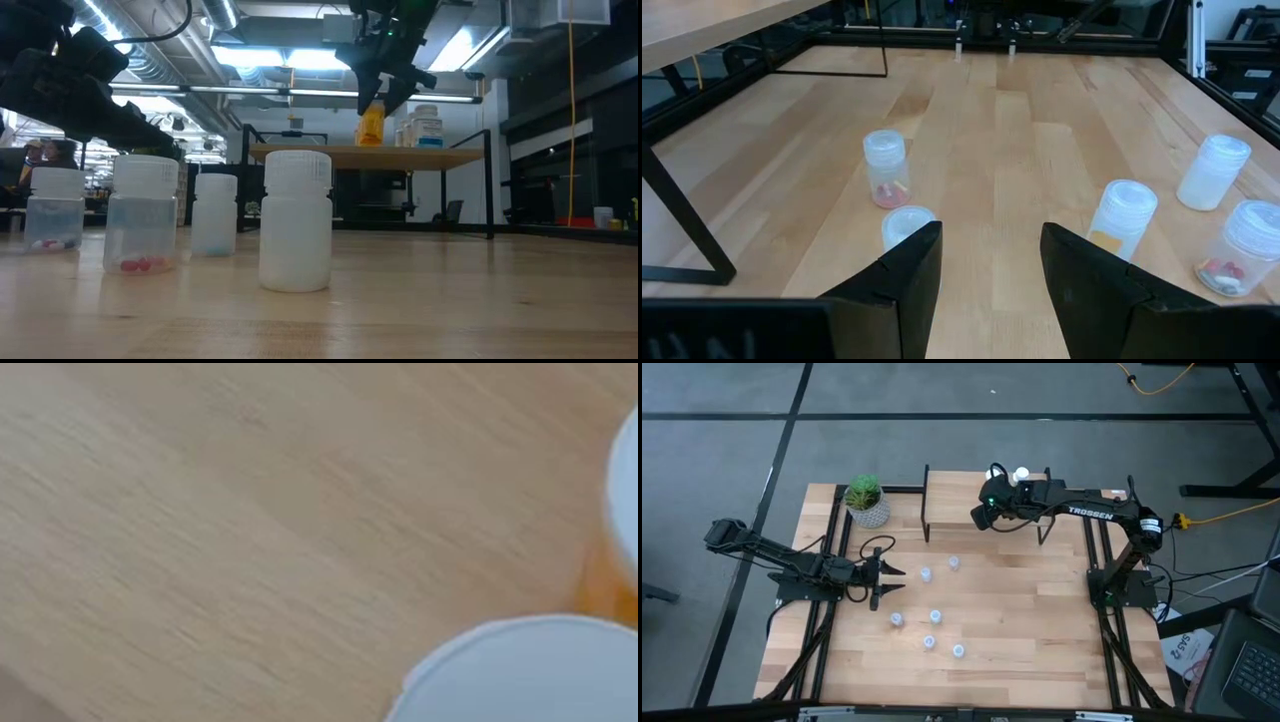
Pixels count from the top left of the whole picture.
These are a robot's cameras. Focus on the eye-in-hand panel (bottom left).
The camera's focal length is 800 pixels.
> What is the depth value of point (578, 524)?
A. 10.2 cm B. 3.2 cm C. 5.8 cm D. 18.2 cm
D
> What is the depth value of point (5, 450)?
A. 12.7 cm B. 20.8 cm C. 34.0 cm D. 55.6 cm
B
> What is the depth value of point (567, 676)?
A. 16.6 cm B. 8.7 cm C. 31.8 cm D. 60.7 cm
B
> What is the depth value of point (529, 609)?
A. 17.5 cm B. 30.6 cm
A
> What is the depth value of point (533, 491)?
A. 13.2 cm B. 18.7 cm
B
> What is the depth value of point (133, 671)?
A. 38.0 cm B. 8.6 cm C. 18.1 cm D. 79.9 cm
C
